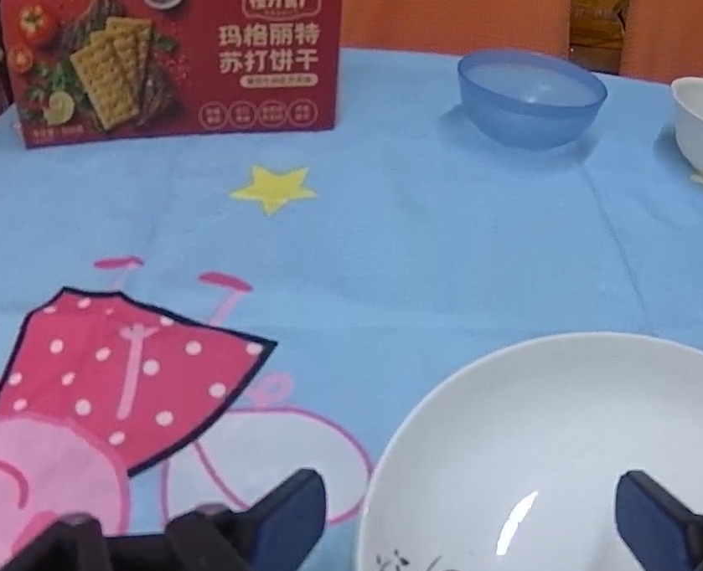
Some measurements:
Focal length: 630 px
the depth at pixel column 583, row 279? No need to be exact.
29 centimeters
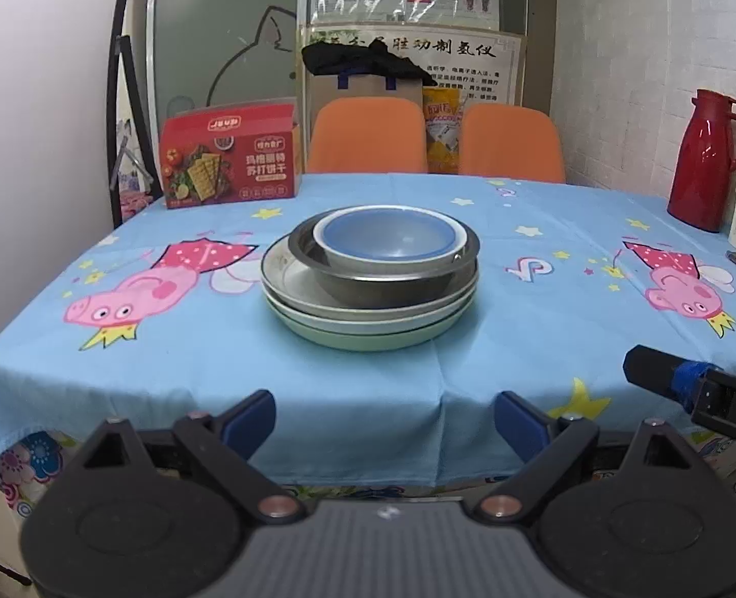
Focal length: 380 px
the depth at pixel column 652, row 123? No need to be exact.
75 centimeters
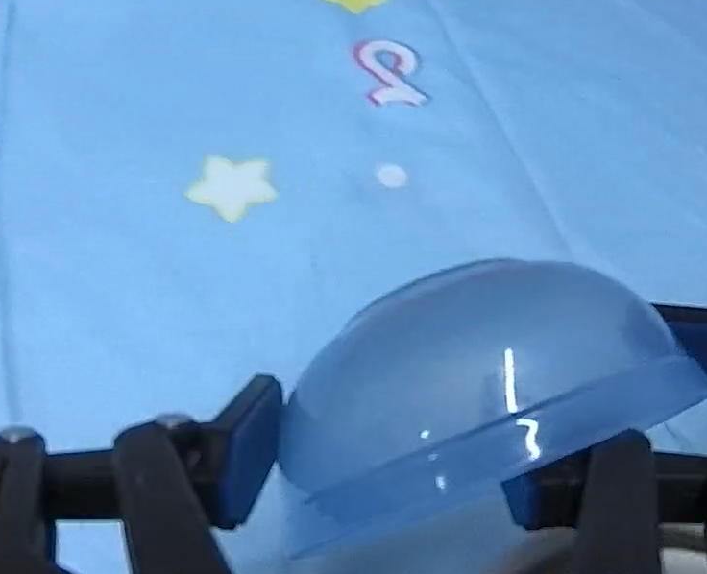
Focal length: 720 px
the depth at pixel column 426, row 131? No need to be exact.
35 centimeters
